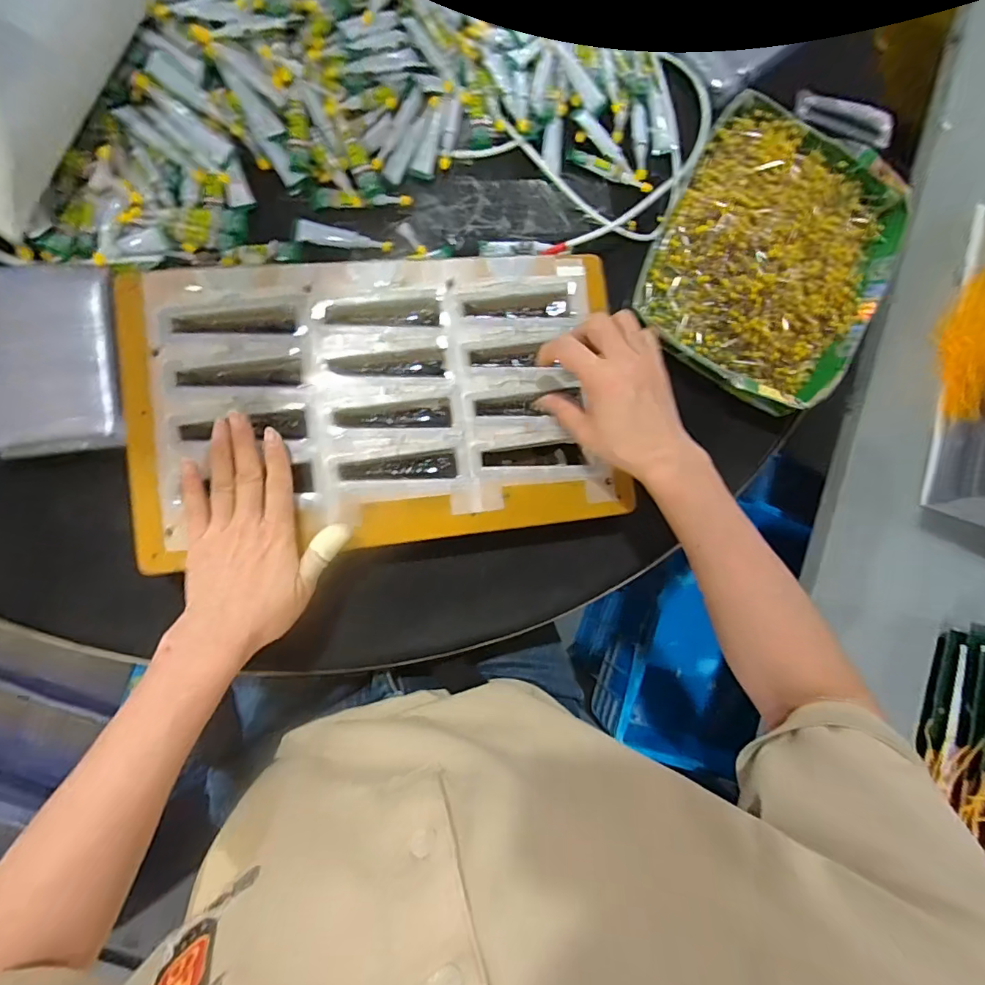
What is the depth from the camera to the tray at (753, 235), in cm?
49.2
